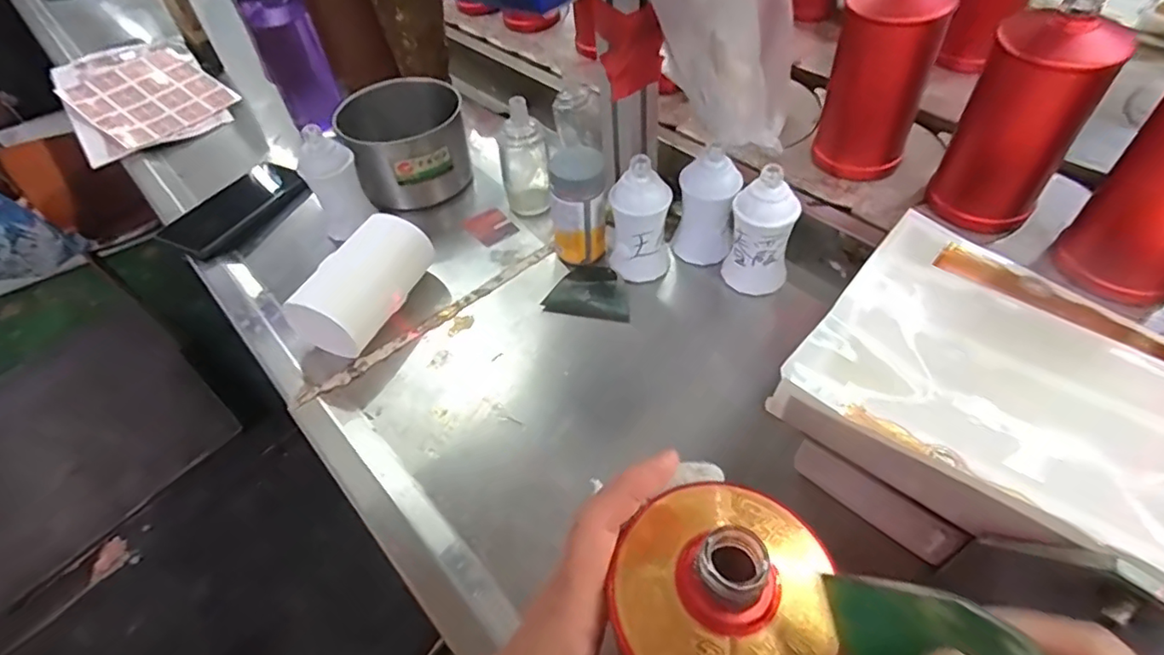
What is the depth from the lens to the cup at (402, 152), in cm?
66.9
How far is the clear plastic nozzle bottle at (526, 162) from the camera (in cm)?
62.4
